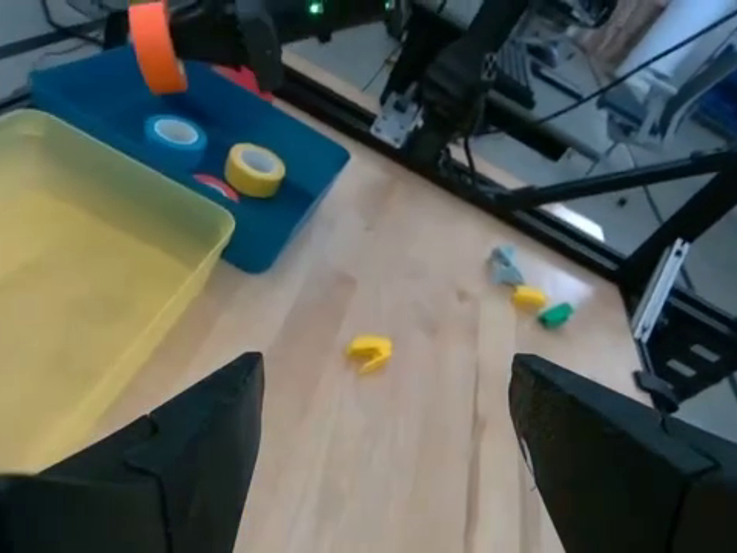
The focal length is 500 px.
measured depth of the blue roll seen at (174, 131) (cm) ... 49.1
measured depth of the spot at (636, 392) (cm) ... 59.1
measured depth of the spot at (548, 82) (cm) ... 116.1
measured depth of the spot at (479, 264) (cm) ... 63.1
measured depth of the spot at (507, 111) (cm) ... 94.7
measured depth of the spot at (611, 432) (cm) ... 7.3
